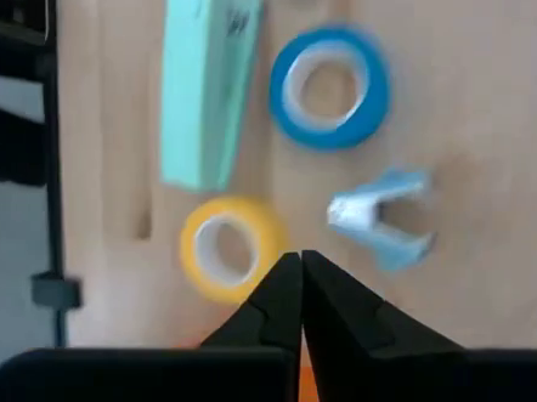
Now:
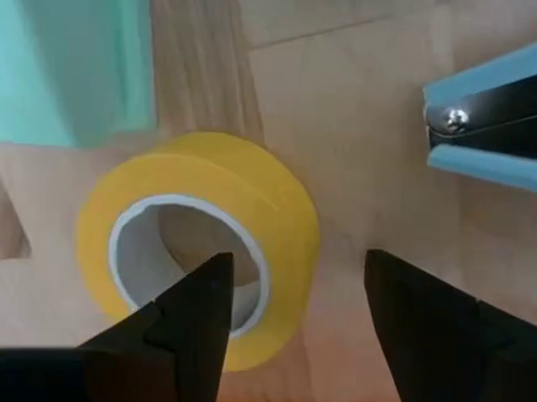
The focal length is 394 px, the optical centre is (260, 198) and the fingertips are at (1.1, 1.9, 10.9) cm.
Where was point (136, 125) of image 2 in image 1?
[220, 188]
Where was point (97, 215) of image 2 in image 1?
[193, 222]
